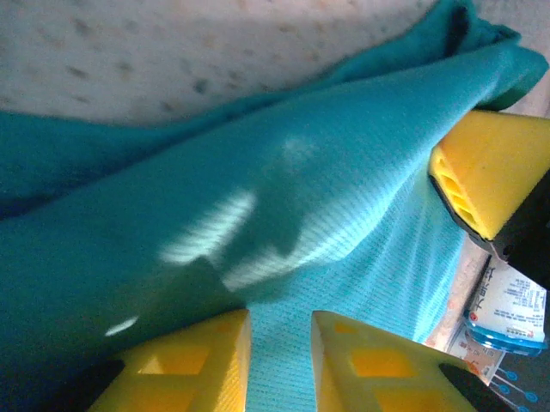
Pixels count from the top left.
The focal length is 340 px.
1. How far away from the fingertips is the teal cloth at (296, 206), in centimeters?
3.8 cm
